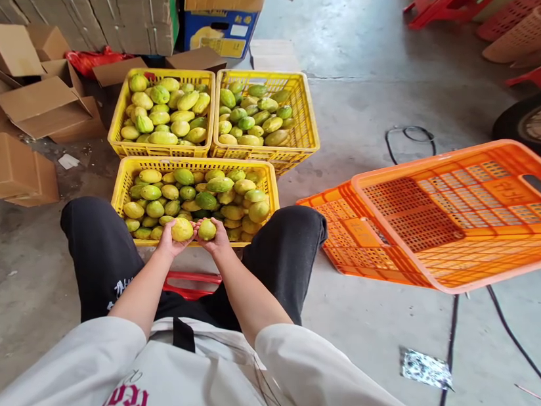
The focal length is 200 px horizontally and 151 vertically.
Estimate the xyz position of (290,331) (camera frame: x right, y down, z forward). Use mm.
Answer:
(20, 210, 287)

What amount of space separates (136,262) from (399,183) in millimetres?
1188

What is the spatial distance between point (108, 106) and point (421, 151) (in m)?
1.54

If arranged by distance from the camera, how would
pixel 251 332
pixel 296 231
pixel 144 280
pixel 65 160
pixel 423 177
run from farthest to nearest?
1. pixel 423 177
2. pixel 65 160
3. pixel 296 231
4. pixel 144 280
5. pixel 251 332

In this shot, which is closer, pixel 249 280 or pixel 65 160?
pixel 249 280

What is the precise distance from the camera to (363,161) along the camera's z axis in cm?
121.1

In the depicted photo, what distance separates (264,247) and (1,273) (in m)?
1.02

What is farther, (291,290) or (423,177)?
(423,177)

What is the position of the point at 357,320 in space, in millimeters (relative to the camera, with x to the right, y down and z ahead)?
(274, 546, 914)

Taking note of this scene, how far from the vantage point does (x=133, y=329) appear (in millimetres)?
232

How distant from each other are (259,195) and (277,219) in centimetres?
17.3

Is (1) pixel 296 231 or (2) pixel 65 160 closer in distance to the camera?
(1) pixel 296 231

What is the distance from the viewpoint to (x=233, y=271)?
396mm

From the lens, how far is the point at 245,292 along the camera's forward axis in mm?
352

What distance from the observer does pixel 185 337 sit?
0.27 meters

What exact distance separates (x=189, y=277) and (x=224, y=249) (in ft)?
0.95

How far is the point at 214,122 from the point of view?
0.69 m

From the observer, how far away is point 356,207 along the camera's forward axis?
74.4 centimetres

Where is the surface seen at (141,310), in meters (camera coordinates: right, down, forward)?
(-0.184, 0.221, 0.265)

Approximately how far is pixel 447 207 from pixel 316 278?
72.2 centimetres

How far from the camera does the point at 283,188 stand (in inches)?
38.99

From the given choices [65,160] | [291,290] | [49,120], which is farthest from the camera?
[65,160]

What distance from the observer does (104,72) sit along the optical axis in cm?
72.4
